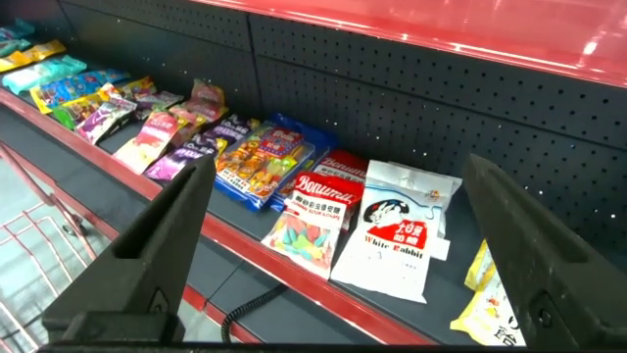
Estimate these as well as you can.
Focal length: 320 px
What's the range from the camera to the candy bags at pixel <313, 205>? ~552 mm.
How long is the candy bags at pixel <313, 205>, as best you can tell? ~168 mm.
